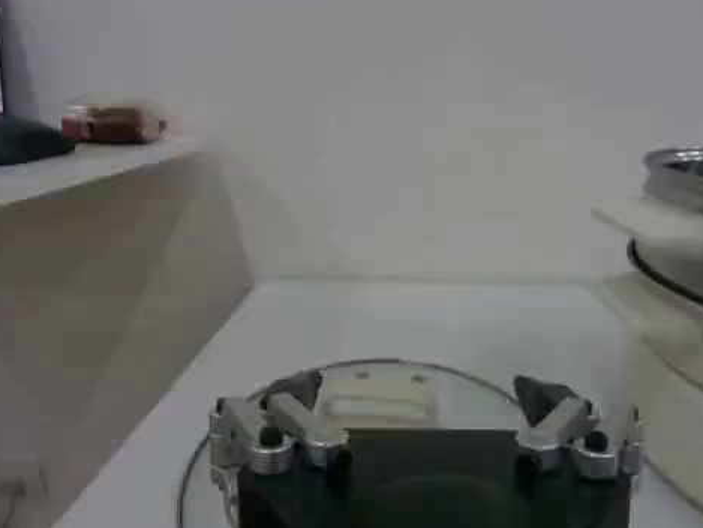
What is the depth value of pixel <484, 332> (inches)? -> The depth is 22.2 inches.
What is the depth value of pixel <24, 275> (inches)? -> The depth is 32.3 inches.
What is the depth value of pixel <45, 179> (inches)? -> The depth is 16.8 inches.
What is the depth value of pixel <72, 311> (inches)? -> The depth is 32.6 inches.
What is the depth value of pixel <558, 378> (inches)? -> The depth is 18.6 inches.
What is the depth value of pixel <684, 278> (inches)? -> The depth is 11.7 inches.
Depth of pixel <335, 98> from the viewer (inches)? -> I'd say 26.0 inches.
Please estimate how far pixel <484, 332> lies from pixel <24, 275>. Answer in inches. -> Just about 28.2 inches.
